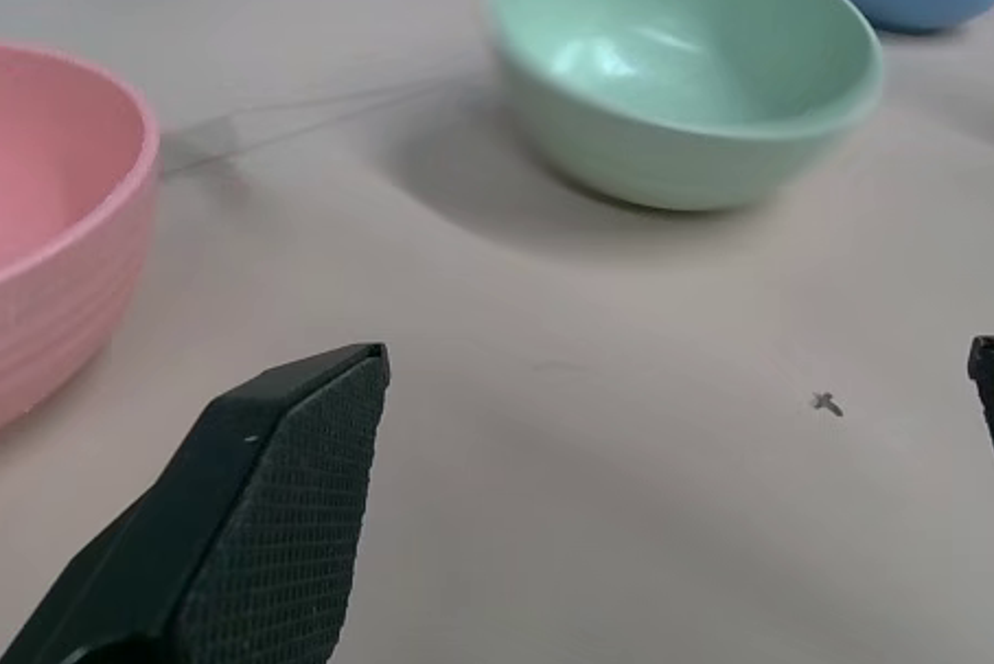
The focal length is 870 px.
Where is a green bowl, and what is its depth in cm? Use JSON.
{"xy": [682, 66], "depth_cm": 35.5}
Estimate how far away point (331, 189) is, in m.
0.29
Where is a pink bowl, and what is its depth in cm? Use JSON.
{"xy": [29, 150], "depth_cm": 23.1}
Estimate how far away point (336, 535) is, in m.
0.09
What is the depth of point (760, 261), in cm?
27.1
